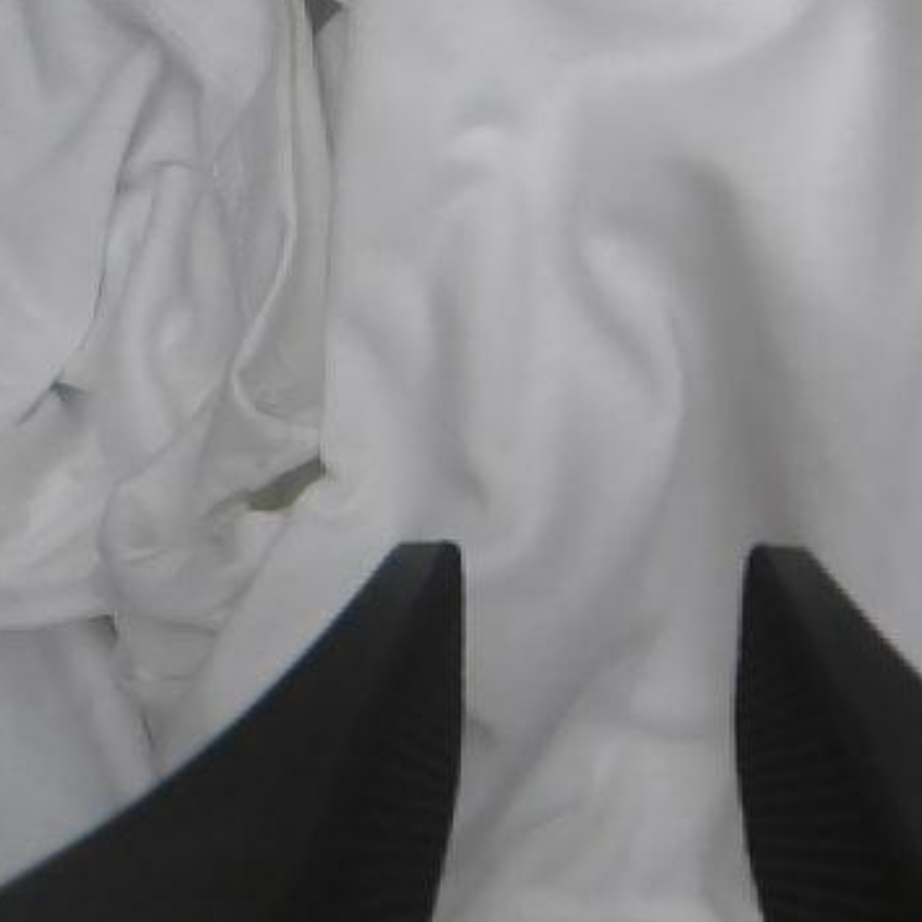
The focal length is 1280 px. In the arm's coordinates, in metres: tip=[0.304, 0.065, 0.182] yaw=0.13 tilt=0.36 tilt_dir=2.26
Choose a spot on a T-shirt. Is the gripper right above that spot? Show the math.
T-shirt: pixel (800, 204)
Where the gripper would land: (701, 461)
Error right in the picture ~ 0.016 m
Error up in the picture ~ 0.043 m
Picture right, in the arm's axes = (cos(yaw), sin(yaw)) = (cos(0.13), sin(0.13)) = (0.992, 0.130)
Picture up, in the arm's axes = (-sin(yaw), cos(yaw)) = (-0.130, 0.992)
Move = error right * picture right + error up * picture up = 0.016 * (0.992, 0.130) + 0.043 * (-0.130, 0.992) = (0.010, 0.045) m
Target = tip + move = (0.304, 0.065) + (0.010, 0.045) = (0.314, 0.110) m
Distance to move = sqrt(0.010**2 + 0.045**2) = 0.046 m
Lined up (within 0.02 m)? 0.046 >= 0.02, so no
